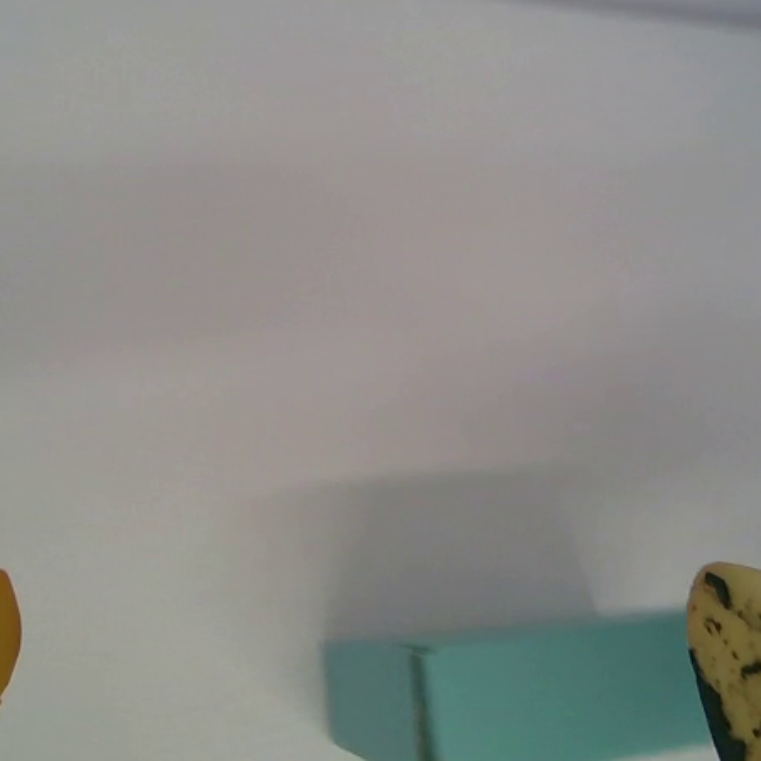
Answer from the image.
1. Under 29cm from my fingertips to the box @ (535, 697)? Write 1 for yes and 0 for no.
1
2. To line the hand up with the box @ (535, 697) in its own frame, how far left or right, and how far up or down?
right by 5.9cm, down by 12.2cm
